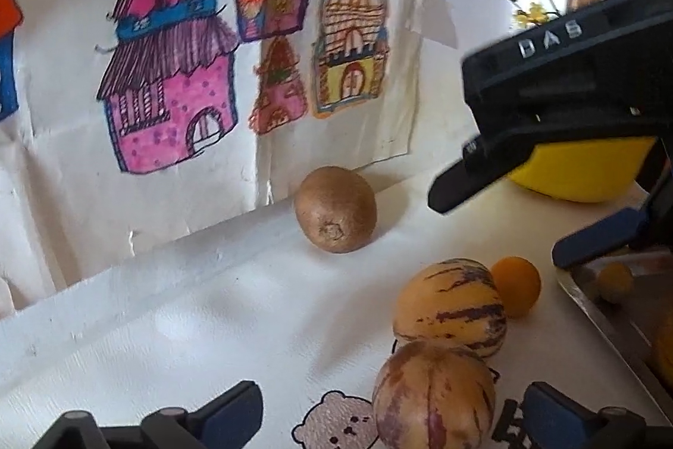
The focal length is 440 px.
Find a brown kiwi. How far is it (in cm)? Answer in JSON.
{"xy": [336, 212], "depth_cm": 26.3}
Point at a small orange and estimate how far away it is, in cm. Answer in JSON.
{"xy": [518, 284], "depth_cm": 23.9}
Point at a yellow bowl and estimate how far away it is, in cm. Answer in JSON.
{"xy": [591, 171], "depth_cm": 35.8}
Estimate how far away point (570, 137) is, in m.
0.127
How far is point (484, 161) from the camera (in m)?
0.148
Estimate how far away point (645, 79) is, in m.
0.101
